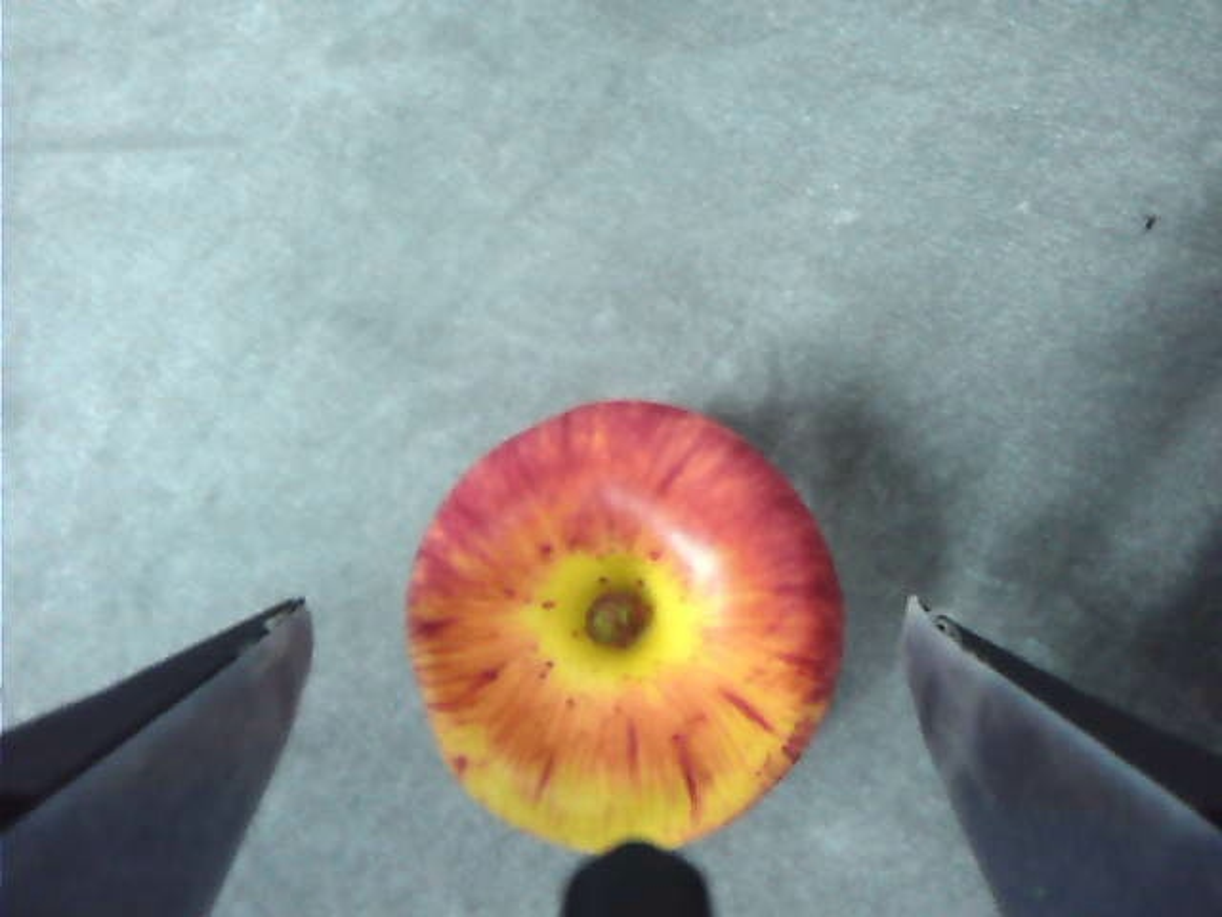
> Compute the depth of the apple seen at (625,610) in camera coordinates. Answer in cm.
11.7 cm.
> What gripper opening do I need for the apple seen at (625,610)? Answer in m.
0.059 m.
